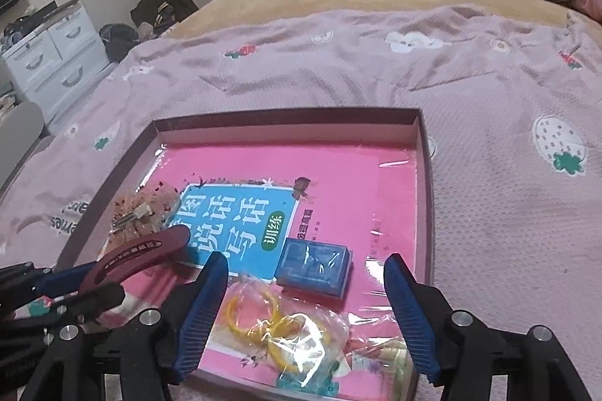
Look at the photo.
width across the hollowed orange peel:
not in this picture
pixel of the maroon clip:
139,254
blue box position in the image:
313,273
